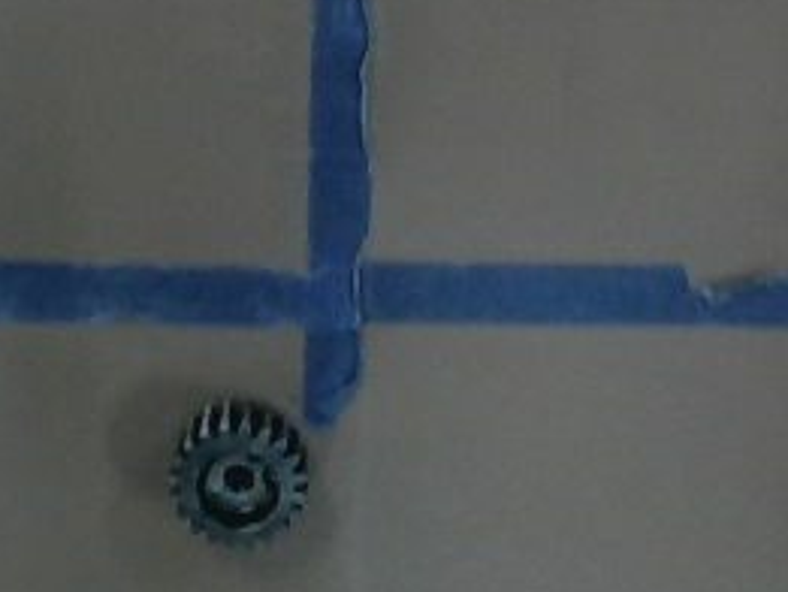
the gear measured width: 21 mm
